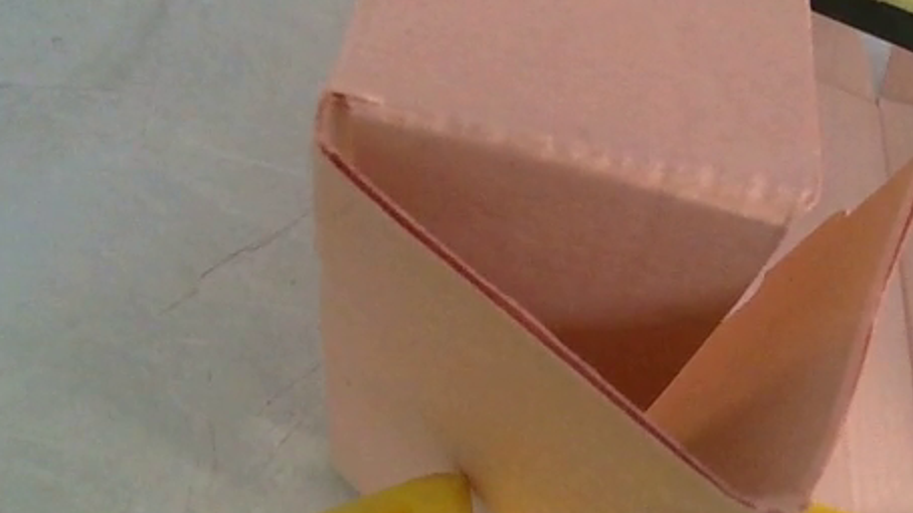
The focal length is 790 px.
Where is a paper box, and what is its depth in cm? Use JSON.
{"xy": [564, 137], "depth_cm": 5.9}
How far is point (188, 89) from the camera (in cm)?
16.3
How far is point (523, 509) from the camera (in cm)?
8.5
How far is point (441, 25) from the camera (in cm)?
6.2
